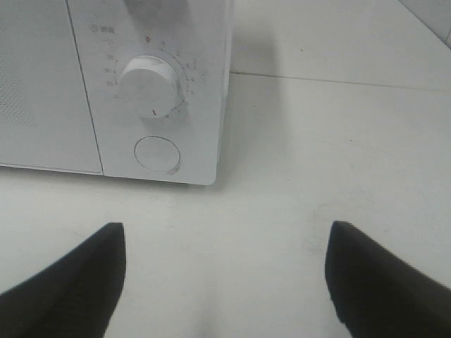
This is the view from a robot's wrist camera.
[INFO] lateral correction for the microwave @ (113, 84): left
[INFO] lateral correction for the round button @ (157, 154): left
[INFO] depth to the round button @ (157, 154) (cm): 27
